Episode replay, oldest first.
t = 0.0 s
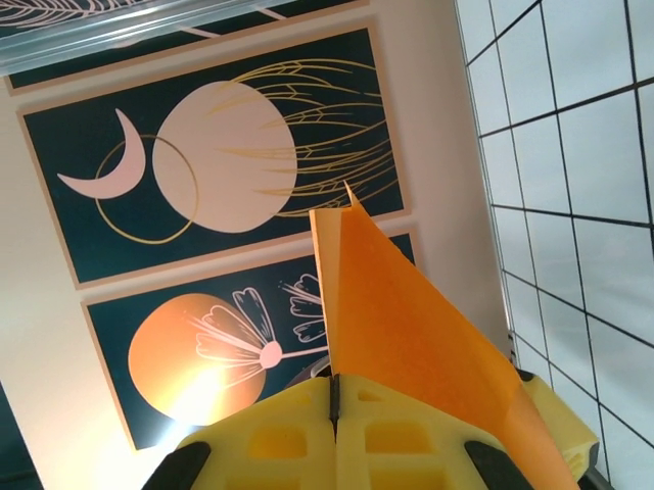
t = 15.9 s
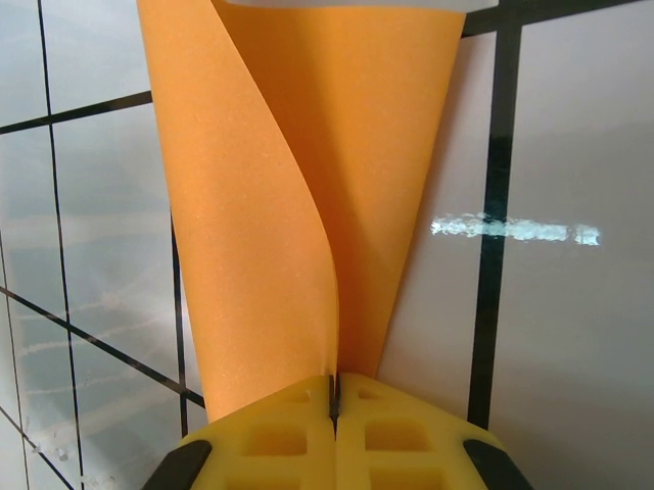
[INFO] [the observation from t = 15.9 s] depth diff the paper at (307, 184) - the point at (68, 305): -11 cm
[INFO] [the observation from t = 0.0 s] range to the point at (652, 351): 32 cm
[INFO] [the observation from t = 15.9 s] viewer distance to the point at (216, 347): 11 cm
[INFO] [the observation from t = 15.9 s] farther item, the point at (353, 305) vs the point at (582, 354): the point at (353, 305)
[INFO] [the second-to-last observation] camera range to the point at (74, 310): 77 cm
